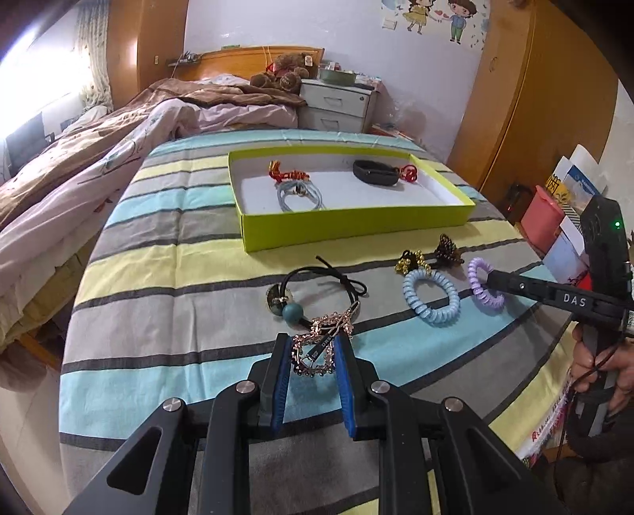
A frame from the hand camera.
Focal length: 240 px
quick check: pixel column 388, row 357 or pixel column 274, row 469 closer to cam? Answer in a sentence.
That's pixel column 274, row 469.
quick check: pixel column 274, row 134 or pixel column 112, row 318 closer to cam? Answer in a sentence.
That's pixel column 112, row 318.
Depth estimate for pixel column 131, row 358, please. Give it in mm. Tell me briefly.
Approximately 112 millimeters.
